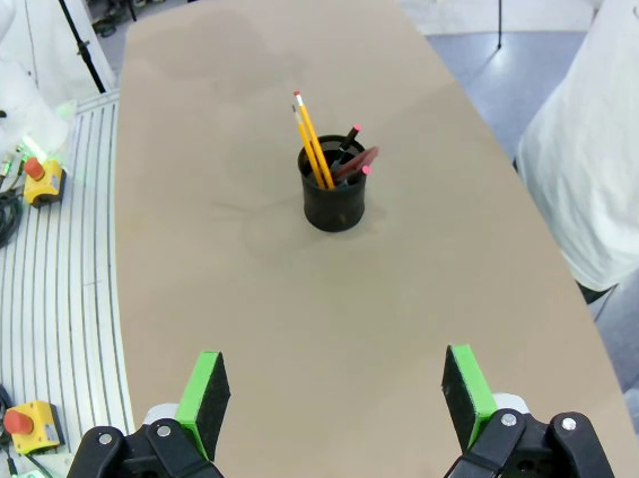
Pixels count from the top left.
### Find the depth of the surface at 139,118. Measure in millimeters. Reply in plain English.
The camera sees the surface at 139,118 at a depth of 657 mm.

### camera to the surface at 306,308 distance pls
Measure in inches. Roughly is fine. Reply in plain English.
The surface at 306,308 appears at a camera distance of 19 in.

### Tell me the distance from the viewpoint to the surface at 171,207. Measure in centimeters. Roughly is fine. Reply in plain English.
The distance between the lens and the surface at 171,207 is 57 cm.

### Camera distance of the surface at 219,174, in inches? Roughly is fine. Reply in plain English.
Seen from the camera, the surface at 219,174 lies at a depth of 23 in.

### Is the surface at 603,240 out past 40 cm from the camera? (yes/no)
yes

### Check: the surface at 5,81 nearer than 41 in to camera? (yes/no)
yes

